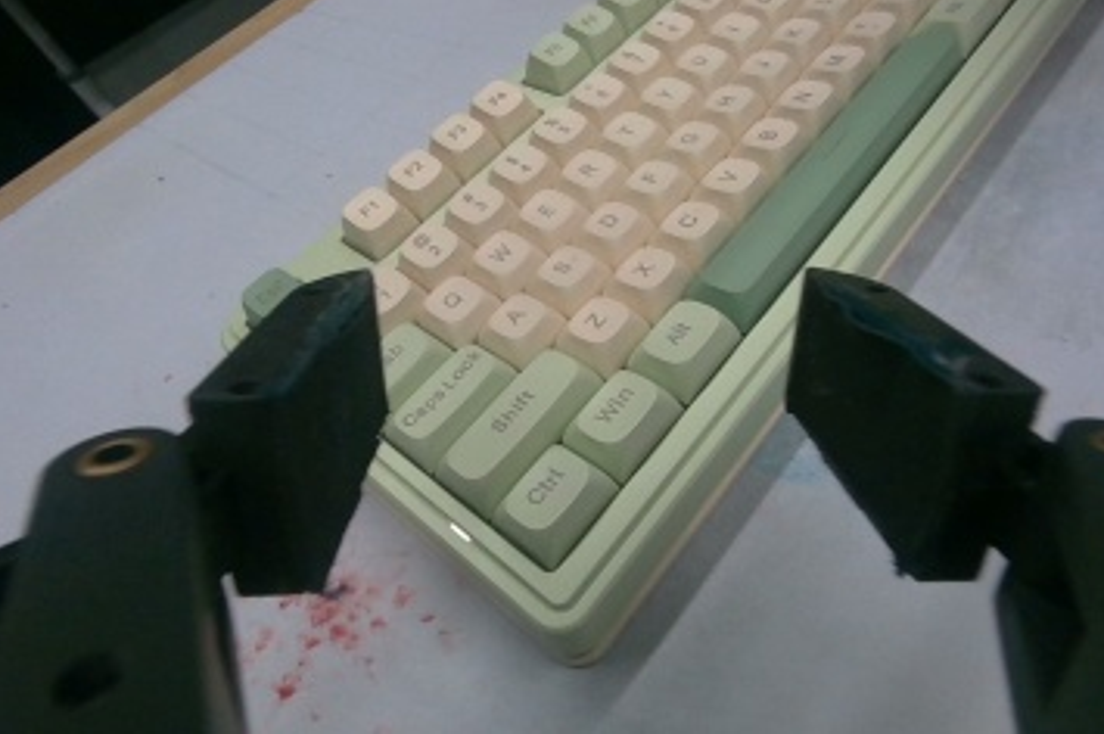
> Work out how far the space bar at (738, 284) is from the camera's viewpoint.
I'd say 15.9 cm.
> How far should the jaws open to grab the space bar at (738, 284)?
The space bar at (738, 284): about 1.6 cm.
